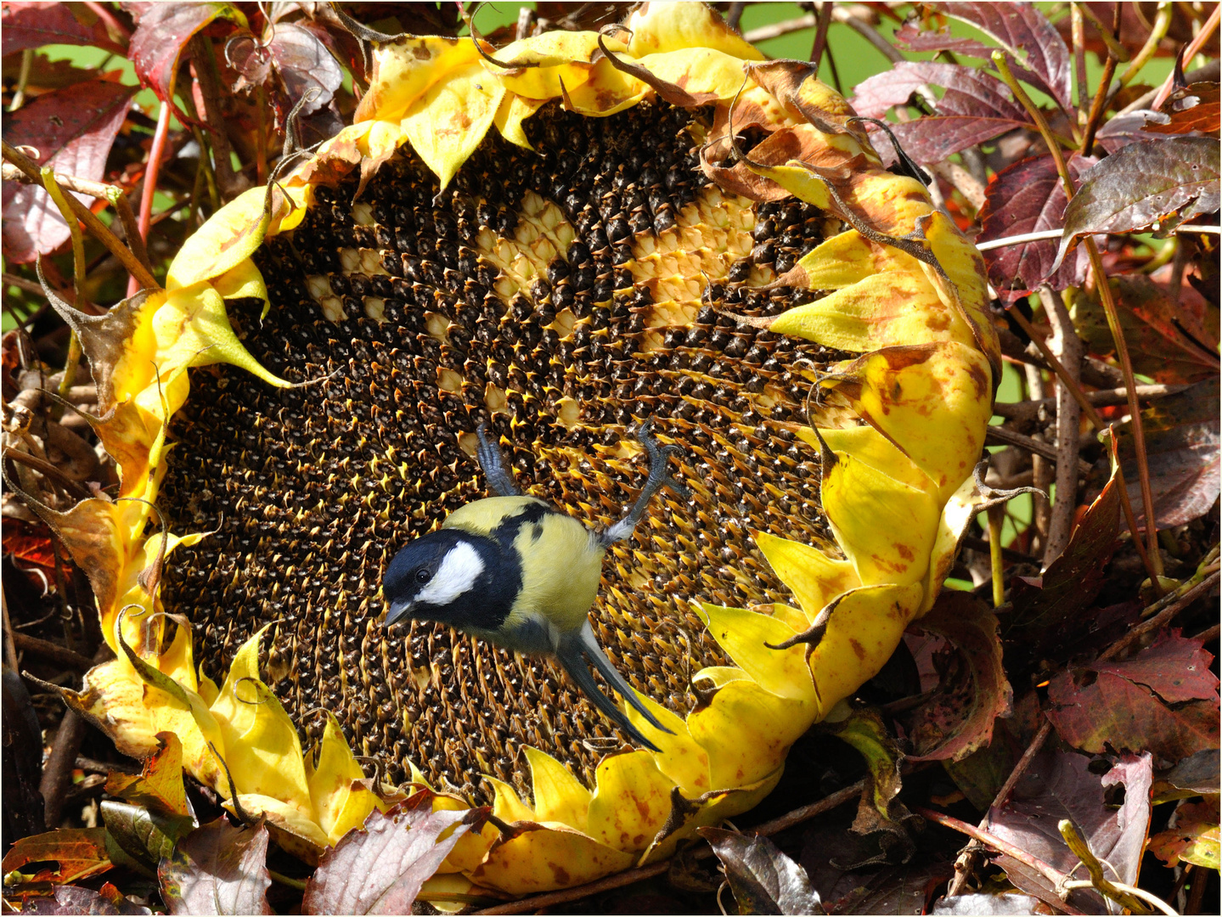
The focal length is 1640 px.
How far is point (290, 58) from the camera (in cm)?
57.3
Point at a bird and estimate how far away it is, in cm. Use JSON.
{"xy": [525, 574], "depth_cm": 47.6}
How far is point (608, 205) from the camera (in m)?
0.487
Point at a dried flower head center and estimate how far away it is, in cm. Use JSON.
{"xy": [551, 376], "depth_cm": 49.7}
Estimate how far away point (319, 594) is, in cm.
52.3
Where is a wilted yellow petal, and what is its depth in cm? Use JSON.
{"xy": [876, 317], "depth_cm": 46.1}
